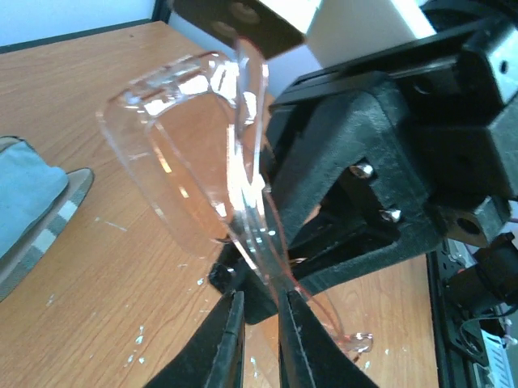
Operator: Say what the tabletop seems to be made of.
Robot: Wood, or a wood-look material
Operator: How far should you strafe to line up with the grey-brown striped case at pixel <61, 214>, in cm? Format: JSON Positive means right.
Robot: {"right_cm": -16.4}
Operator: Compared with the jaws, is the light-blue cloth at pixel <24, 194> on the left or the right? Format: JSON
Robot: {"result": "left"}
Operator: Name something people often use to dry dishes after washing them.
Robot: A dish towel
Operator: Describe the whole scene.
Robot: A black robot gripper is near a clear, shiny plastic-looking object above a brown wood-look table. At the left edge there is something light blue beside a grey striped item, and black fingers reach in from the bottom. More dark equipment can be seen at the right.
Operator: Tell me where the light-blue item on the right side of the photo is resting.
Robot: The light-blue item is on the left side of the photo, not the right, and it rests on or against a grey striped item.
